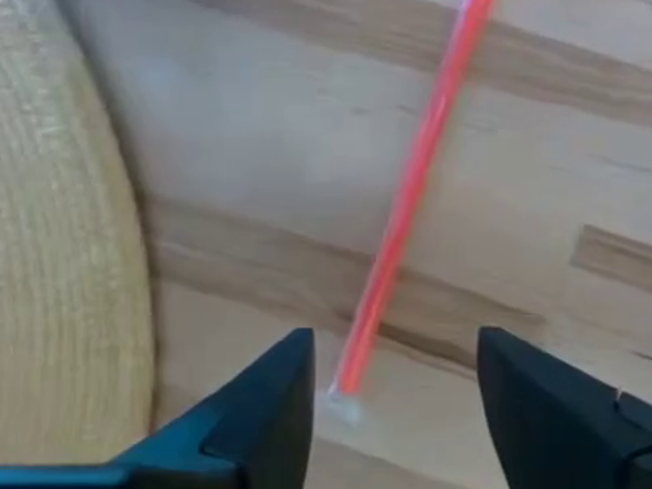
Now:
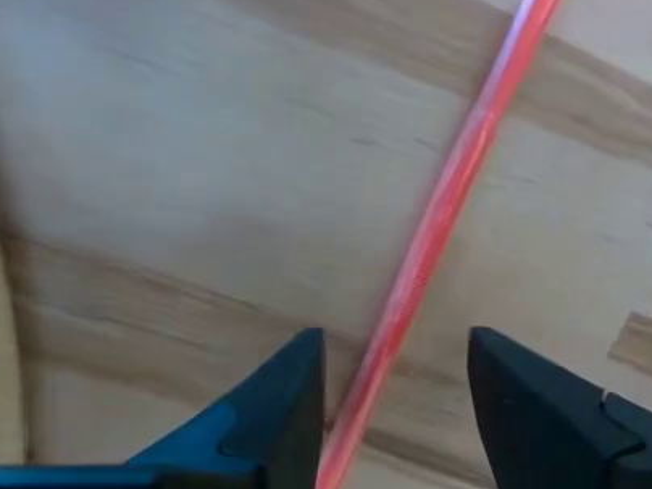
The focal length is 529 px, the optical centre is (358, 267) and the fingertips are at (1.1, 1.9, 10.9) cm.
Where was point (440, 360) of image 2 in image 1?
[432, 270]
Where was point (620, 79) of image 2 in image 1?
[551, 45]
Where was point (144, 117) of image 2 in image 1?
[220, 109]
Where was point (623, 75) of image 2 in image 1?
[553, 42]
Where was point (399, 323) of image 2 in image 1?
[396, 246]
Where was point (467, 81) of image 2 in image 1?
[431, 61]
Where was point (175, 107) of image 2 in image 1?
[239, 100]
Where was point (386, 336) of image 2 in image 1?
[387, 256]
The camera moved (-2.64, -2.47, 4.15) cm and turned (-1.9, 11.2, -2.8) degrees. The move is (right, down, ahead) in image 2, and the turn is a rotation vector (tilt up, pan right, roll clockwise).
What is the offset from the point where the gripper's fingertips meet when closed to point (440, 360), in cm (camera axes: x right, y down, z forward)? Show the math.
Match in image 1: (432, 270)
Lens distortion: small
Corrected for the turn = (432, 270) rotated by (1.9, -11.2, 2.8) degrees = (328, 254)
Disparity in x = 328 - 440 = -112 px
Pixels from centre = 328 - 358 = -30 px
Depth = (focal length · move right - pixels from centre · move ahead) / disparity = (529 · (-2.64) - (-30) · 4.15) / (-112) = (-1396.56 - (-124.5)) / (-112) = -1272.06 / (-112) = 11.4 cm
Right of the camera = (x - centre x) · depth / focal length = (440 - 358) · 11.4 / 529 = 1.8 cm
Down from the camera = (y - centre y) · depth / focal length = (360 - 267) · 11.4 / 529 = 2.0 cm
From the fingertips = (right, down, depth) - fingertips = (1.8, 2.0, 11.4) - (1.1, 1.9, 10.9) = (0.7, 0.1, 0.5) cm
Between the fingers? yes
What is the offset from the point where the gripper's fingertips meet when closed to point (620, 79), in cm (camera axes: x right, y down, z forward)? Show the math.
Match in image 1: (551, 45)
Lens distortion: small
Corrected for the turn = (551, 45) rotated by (1.9, -11.2, 2.8) degrees = (453, 43)
Disparity in x = 453 - 620 = -167 px
Pixels from centre = 453 - 358 = 95 px
Depth = (focal length · move right - pixels from centre · move ahead) / disparity = (529 · (-2.64) - 95 · 4.15) / (-167) = (-1396.56 - 394.25) / (-167) = -1790.81 / (-167) = 10.7 cm
Right of the camera = (x - centre x) · depth / focal length = (620 - 358) · 10.7 / 529 = 5.3 cm
Down from the camera = (y - centre y) · depth / focal length = (79 - 267) · 10.7 / 529 = -3.8 cm
From the fingertips = (right, down, depth) - fingertips = (5.3, -3.8, 10.7) - (1.1, 1.9, 10.9) = (4.2, -5.7, -0.2) cm
Between the fingers? no
